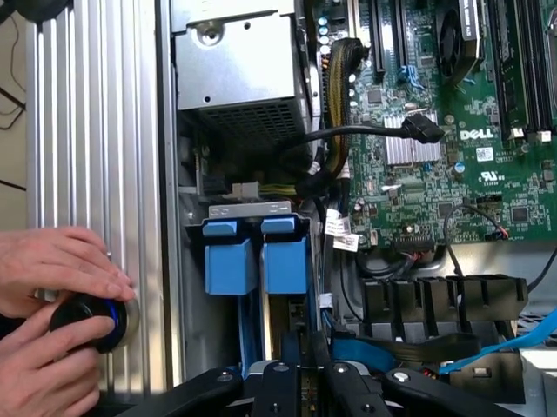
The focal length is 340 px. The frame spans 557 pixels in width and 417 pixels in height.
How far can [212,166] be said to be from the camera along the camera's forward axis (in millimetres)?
210

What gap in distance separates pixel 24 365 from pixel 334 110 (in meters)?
0.314

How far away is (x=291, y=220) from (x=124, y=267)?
262 millimetres

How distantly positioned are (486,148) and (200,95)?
0.802 ft

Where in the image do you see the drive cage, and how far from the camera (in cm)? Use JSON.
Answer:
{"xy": [251, 208], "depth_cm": 17.9}

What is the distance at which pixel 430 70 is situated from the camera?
30.2 centimetres

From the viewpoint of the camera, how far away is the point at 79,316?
0.310 meters

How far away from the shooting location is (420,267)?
1.001 ft

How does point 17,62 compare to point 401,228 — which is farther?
point 17,62

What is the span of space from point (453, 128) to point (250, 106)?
204 mm

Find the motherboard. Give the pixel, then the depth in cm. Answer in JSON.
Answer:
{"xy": [418, 187], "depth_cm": 29.7}

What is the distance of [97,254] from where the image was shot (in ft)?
1.063

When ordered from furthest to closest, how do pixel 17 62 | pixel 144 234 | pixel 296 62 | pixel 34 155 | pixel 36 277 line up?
pixel 17 62
pixel 34 155
pixel 144 234
pixel 36 277
pixel 296 62

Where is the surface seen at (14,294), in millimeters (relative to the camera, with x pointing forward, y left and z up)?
(308, 240, -74)

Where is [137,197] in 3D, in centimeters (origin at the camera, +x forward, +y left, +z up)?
(36.7, 15.1, 1.6)

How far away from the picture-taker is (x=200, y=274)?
0.650ft

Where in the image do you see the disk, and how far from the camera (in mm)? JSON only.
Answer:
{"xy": [285, 261], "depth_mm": 175}

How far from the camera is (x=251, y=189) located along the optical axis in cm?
23.5

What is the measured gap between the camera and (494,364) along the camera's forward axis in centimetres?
20.7

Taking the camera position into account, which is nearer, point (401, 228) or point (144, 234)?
point (401, 228)
